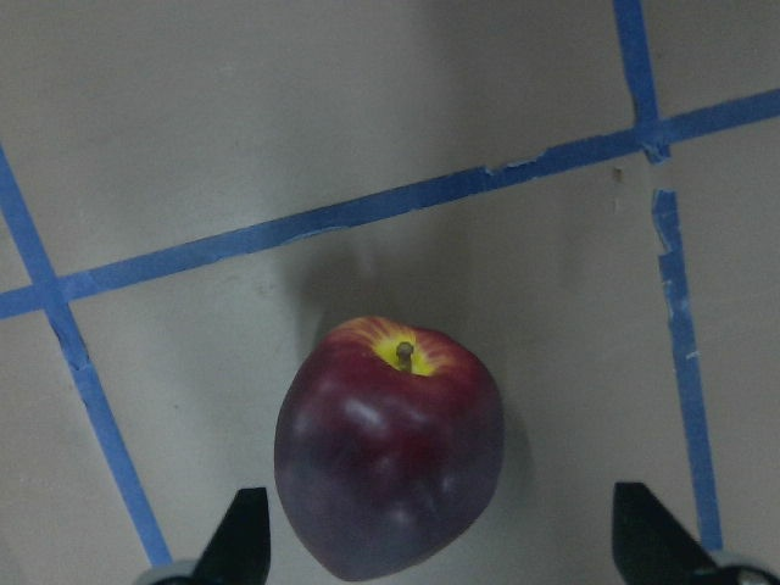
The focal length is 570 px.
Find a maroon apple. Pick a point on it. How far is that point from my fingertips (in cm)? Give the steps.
Where the fingertips would meet: pixel (437, 497), depth ≈ 16.0 cm
Maroon apple: pixel (388, 450), depth ≈ 16.6 cm
Forward = object depth − fingertip depth = 16.6 − 16.0 = 0.6 cm
Right of the fingertips ≈ -1.4 cm
Down from the fingertips ≈ -1.2 cm
Total distance = √(forward² + right² + down²) = √(0.6² + (-1.4)² + (-1.2)²) = 1.9 cm
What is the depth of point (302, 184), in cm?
21.2
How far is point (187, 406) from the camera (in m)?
0.233
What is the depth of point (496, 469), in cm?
19.2
